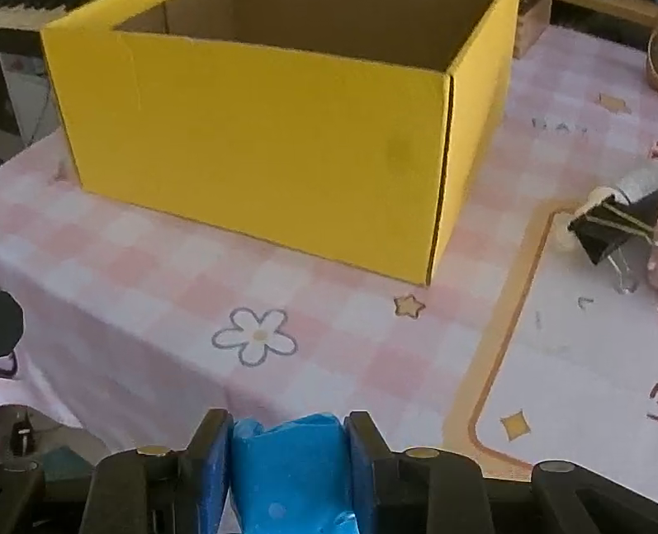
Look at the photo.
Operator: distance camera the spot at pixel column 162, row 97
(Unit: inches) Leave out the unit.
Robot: 12.1
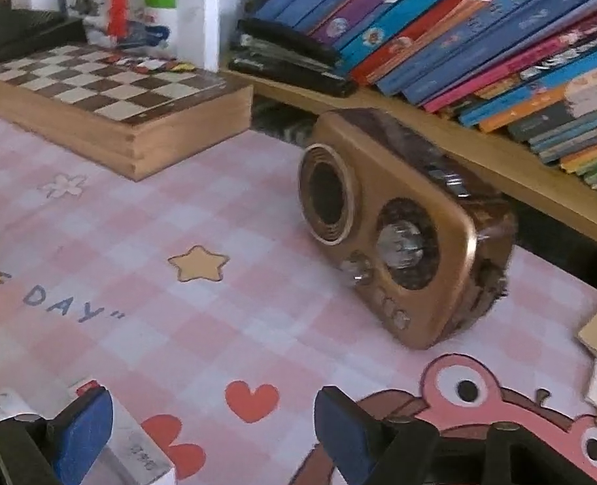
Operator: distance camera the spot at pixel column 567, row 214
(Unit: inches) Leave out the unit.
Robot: 14.0
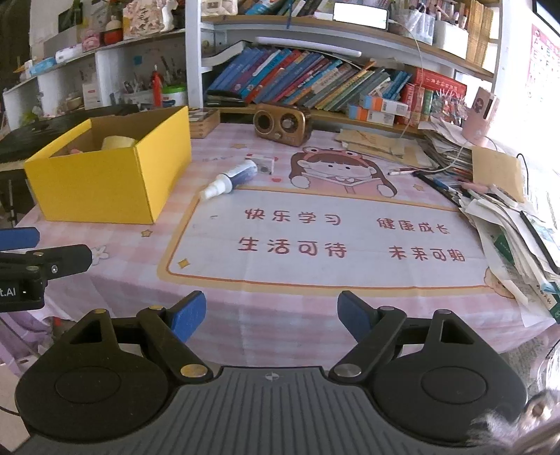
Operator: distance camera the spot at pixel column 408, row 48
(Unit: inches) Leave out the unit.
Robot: 22.9
